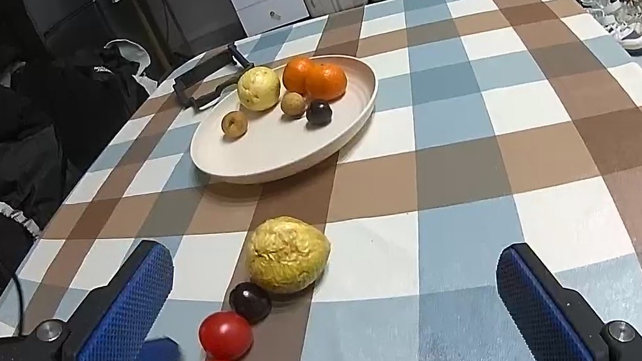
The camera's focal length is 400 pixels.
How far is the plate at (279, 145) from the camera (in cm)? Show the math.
Actual span ≈ 21.1 cm
Edges: (194, 162), (376, 84)
Span in pixels = √((376 - 194)² + (162 - 84)²) = 198 px
Depth = focal length × actual span / span in pixels = 400 × 21.1 / 198 = 42.6 cm
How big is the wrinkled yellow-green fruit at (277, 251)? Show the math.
Actual span ≈ 5.1 cm
Edges: (249, 238), (320, 273)
Span in pixels = √((320 - 249)² + (273 - 238)²) = 79 px
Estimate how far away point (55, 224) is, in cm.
43.3
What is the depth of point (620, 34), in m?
1.093
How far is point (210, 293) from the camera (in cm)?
27.7
